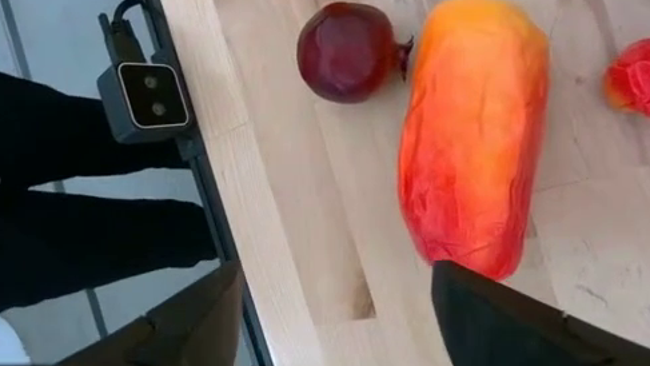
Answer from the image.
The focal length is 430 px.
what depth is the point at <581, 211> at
7.8 inches
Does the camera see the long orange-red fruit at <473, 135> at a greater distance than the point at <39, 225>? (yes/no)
no
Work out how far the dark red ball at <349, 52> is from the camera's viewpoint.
7.7 inches
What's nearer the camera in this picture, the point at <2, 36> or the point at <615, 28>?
the point at <615, 28>
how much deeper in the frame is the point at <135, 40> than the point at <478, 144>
4.9 inches
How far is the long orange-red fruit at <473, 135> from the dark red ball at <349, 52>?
2.6 inches
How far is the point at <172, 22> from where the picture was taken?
11.7 inches
